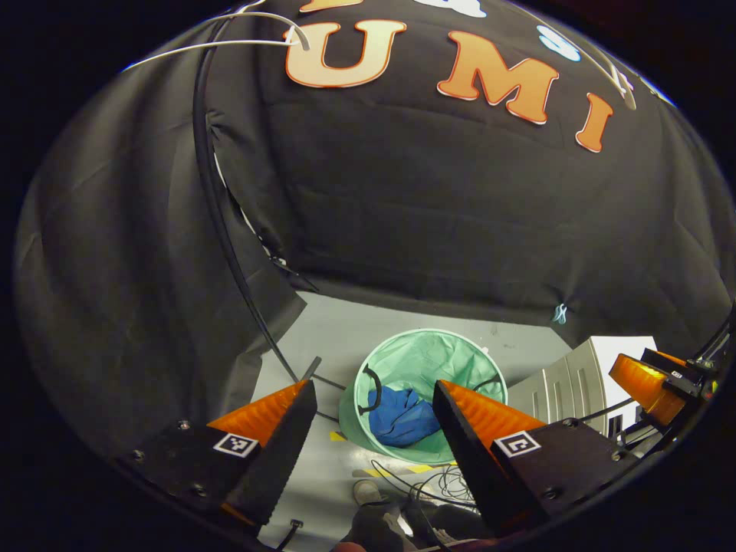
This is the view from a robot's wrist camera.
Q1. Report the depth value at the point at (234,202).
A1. It's about 672 mm away.

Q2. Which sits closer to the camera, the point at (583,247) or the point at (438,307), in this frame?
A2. The point at (583,247) is nearer the lens.

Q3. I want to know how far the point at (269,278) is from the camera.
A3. About 919 mm from the camera.

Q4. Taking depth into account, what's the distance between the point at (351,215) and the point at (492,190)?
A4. About 473 mm.

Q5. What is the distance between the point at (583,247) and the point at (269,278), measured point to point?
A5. Somewhere around 1316 mm.

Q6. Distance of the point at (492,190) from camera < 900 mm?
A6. yes

